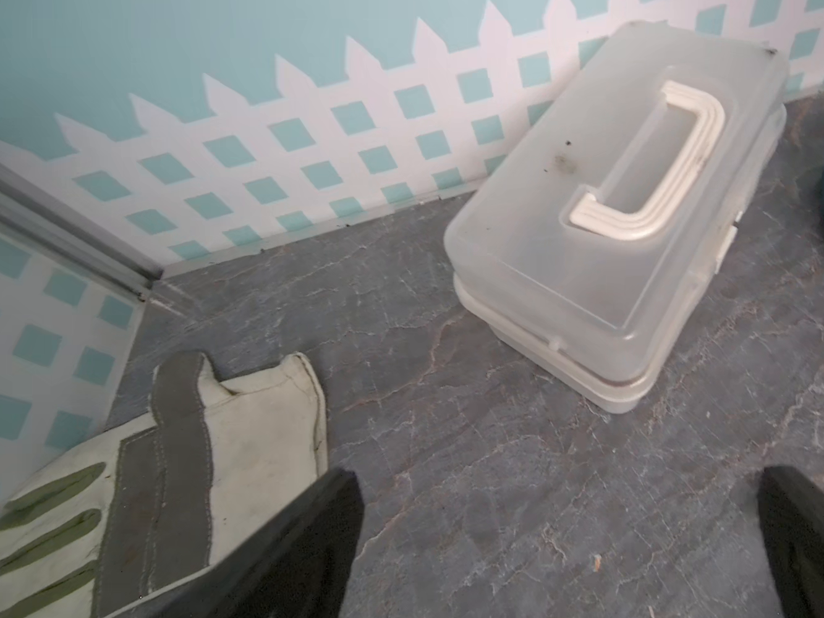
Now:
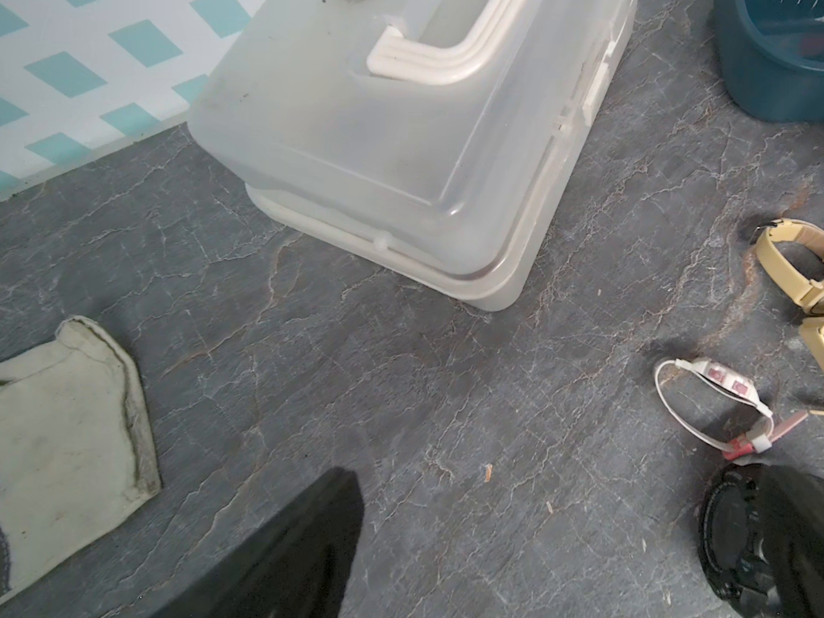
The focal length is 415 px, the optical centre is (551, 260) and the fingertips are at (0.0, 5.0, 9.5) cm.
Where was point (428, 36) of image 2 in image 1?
[611, 201]
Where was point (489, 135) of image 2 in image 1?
[657, 282]
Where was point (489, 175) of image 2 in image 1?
[653, 311]
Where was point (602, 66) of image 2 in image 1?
[732, 229]
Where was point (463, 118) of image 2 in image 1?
[638, 267]
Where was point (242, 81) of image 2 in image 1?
[487, 219]
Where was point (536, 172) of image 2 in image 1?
[676, 309]
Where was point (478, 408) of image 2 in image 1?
[592, 499]
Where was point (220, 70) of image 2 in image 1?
[473, 208]
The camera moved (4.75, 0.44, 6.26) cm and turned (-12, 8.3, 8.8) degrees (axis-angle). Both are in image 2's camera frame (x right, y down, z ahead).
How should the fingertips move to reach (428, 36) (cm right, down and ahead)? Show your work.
Match in image 1: (611, 201)
Lens distortion: small
Without the rotation = (611, 201) rotated by (12, -8.3, -8.8) degrees = (535, 105)
Parallax in x = 535 − 428 = 107 px
Pixels from centre = 535 − 551 = -16 px
Depth = (focal length × move right − pixels from centre × move ahead) / parallax = (415 × 4.75 − (-16) × 6.26) / 107 = (1971.25 − (-100.16)) / 107 = 2071.41 / 107 = 19.4 cm
Right of the camera ≈ -5.8 cm
Down from the camera ≈ -9.9 cm
From the fingertips = (right, down, depth) − fingertips = (-5.8, -9.9, 19.4) − (0.0, 5.0, 9.5) = (-5.8, -14.9, 9.9) cm
If I closed now, would that point be between the fingertips? no
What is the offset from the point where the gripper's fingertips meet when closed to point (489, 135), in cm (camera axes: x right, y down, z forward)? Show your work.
Match in image 1: (657, 282)
Lens distortion: small
Without the rotation = (657, 282) rotated by (12, -8.3, -8.8) degrees = (591, 183)
Parallax in x = 591 − 489 = 102 px
Pixels from centre = 591 − 551 = 40 px
Depth = (focal length × move right − pixels from centre × move ahead) / parallax = (415 × 4.75 − 40 × 6.26) / 102 = (1971.25 − 250.4) / 102 = 1720.85 / 102 = 16.9 cm
Right of the camera ≈ -2.6 cm
Down from the camera ≈ -4.8 cm
From the fingertips = (right, down, depth) − fingertips = (-2.6, -4.8, 16.9) − (0.0, 5.0, 9.5) = (-2.6, -9.8, 7.4) cm
If I closed now, would that point be between the fingertips? no
